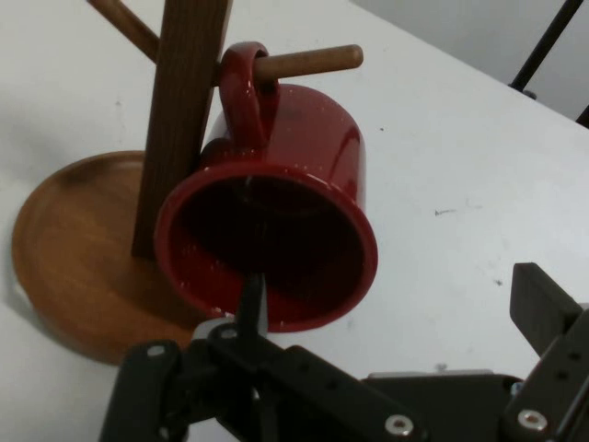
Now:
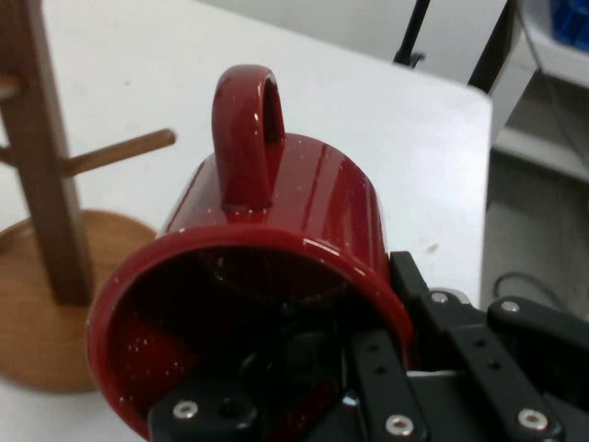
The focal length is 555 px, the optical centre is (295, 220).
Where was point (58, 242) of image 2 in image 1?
[168, 169]
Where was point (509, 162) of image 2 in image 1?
hidden
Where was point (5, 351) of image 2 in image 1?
[65, 292]
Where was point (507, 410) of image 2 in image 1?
on the gripper
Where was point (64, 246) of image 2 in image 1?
[174, 176]
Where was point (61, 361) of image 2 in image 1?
[128, 319]
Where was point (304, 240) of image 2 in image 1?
moved
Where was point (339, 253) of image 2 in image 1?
moved
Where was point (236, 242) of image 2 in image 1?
moved
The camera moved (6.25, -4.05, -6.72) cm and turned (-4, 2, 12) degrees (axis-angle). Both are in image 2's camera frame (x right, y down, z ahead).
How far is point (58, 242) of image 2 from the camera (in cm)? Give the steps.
Same point in image 1: (168, 169)
Lens distortion: small
Without the rotation = (168, 169) rotated by (4, -2, -12) degrees = (135, 159)
Parallax in y = 159 − 242 = -83 px
Pixels from centre = 159 − 220 = -61 px
Depth = (focal length × move down − pixels from centre × move ahead) / parallax = (555 × (-4.05) − (-61) × (-6.72)) / (-83) = (-2247.75 − 409.92) / (-83) = -2657.67 / (-83) = 32.0 cm
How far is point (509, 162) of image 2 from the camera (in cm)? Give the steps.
Same point in image 1: hidden, so can't triangulate
Depth by eye ≈ 163.2 cm
